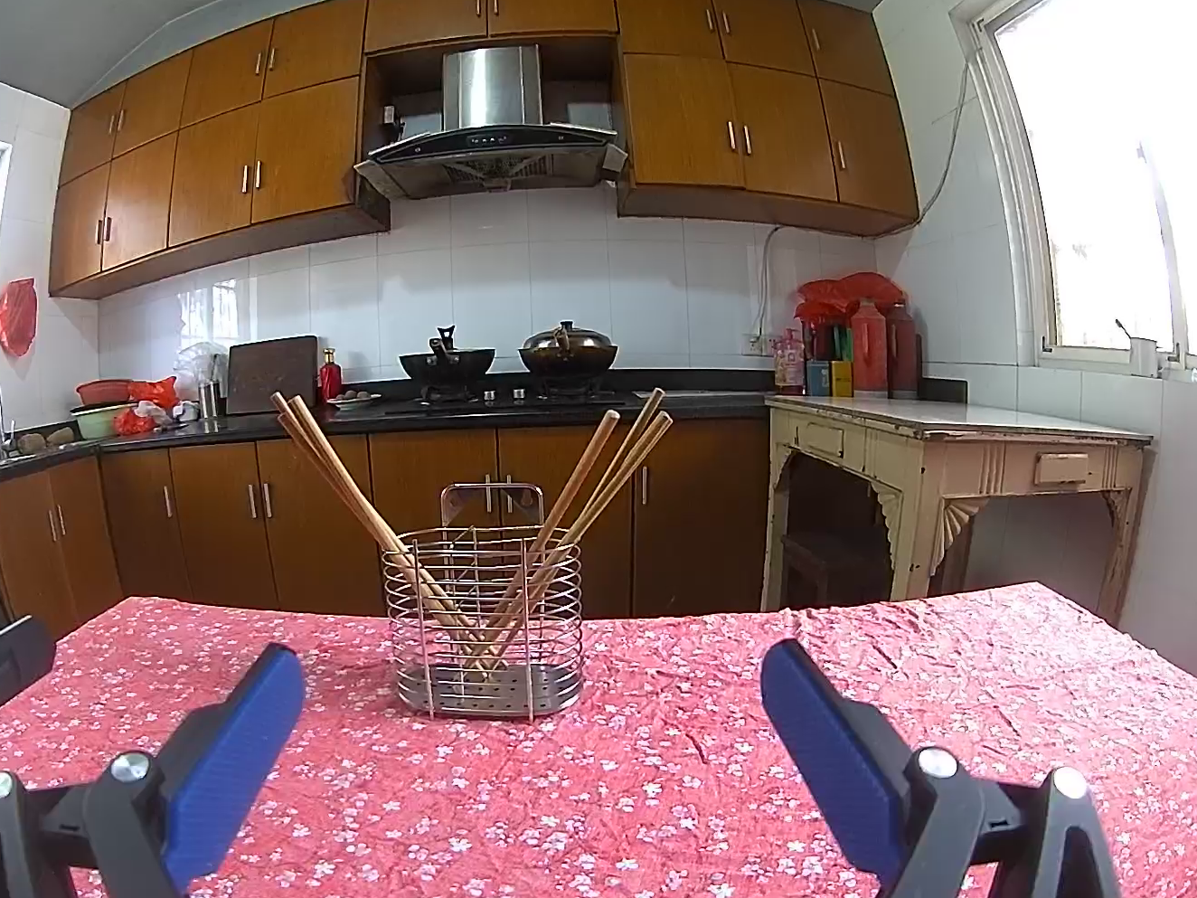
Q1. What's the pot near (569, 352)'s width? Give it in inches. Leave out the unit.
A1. 7.0

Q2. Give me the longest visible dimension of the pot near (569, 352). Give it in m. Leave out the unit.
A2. 0.299

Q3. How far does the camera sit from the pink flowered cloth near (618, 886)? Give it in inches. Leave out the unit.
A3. 8.9

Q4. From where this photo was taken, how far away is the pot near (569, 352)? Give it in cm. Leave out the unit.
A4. 163.1

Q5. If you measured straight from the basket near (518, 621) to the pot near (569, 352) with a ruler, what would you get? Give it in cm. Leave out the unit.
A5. 132.9

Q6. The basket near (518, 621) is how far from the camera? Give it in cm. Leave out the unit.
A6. 41.6

